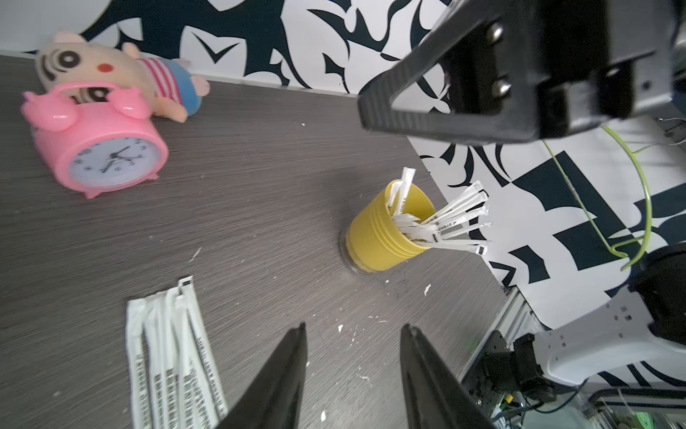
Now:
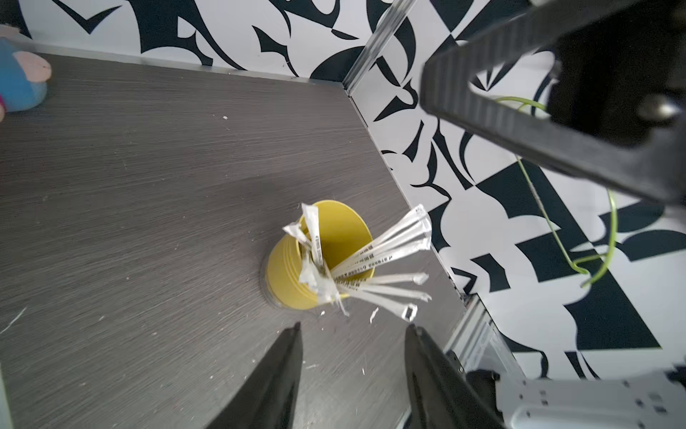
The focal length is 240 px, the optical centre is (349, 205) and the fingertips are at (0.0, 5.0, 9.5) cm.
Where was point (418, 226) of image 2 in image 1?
[476, 198]
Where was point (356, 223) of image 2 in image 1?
[422, 201]
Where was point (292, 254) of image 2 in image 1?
[381, 215]
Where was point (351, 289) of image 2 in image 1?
[432, 242]
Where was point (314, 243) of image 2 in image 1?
[400, 206]
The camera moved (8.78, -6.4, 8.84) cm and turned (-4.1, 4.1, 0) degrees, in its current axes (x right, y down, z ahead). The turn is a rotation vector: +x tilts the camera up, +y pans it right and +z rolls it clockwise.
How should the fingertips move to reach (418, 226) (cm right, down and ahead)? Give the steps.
In image 1: (476, 198)
Lens distortion: small
With the camera's turn undone = (476, 198) rotated by (4.1, -4.1, 0) degrees = (455, 181)
Disparity in y = 181 - 226 = -45 px
Pixels from centre = 181 - 205 = -24 px
Depth = (focal length * move down - pixels from centre * move ahead) / disparity = (240 * (-6.4) - (-24) * 8.84) / (-45) = (-1536 - (-212.16)) / (-45) = -1323.84 / (-45) = 29.4 cm
Right of the camera: about 8.4 cm
Down from the camera: about 2.4 cm
Offset = (right, down, depth) - fingertips = (8.4, 2.4, 29.4) - (0.0, 5.0, 9.5) = (8.4, -2.6, 19.9) cm
Would the fingertips close on that exact spot? no
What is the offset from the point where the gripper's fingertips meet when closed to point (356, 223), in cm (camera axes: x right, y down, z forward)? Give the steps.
In image 1: (422, 201)
Lens distortion: small
With the camera's turn undone = (422, 201) rotated by (4.1, -4.1, 0) degrees = (404, 184)
Disparity in x = 404 - 356 = 48 px
Pixels from centre = 404 - 349 = 55 px
Depth = (focal length * move right - pixels from centre * move ahead) / disparity = (240 * 8.78 - 55 * 8.84) / 48 = (2107.2 - 486.2) / 48 = 1621 / 48 = 33.8 cm
Right of the camera = (x - centre x) * depth / focal length = (356 - 349) * 33.8 / 240 = 1.0 cm
Down from the camera = (y - centre y) * depth / focal length = (223 - 205) * 33.8 / 240 = 2.5 cm
Offset = (right, down, depth) - fingertips = (1.0, 2.5, 33.8) - (0.0, 5.0, 9.5) = (1.0, -2.5, 24.3) cm
Would the fingertips close on that exact spot? no
